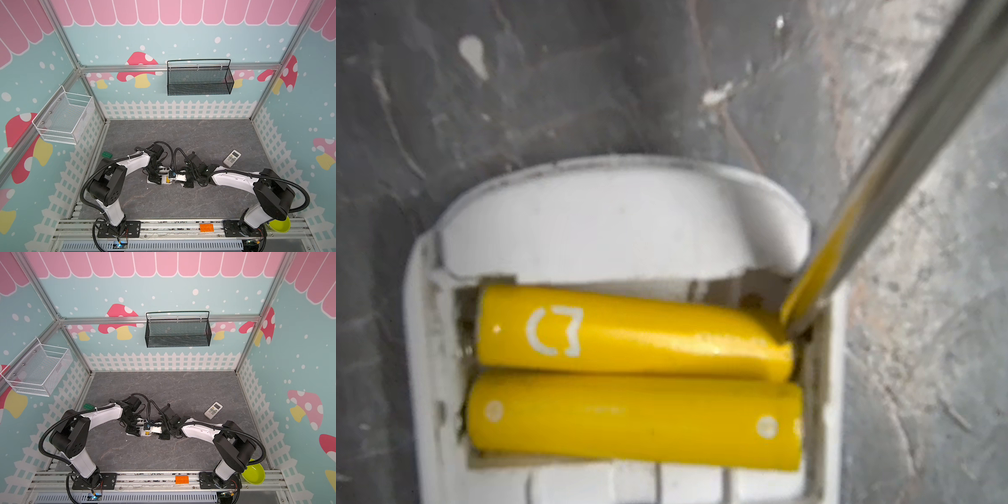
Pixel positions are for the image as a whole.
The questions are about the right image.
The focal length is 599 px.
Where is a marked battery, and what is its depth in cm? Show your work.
Pixel: (624, 333)
Edge pixels: (476, 324), (790, 345)
Size in pixels = √((790 - 476)² + (345 - 324)²) = 315 px
Physical size ≈ 4.0 cm
Depth = focal length · physical size / size in pixels = 599 · 4.0 / 315 = 7.6 cm
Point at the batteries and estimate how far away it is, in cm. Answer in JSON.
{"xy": [632, 426], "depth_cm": 7.4}
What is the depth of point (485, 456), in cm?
7.8
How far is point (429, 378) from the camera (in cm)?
7.6
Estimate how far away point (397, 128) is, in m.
0.085
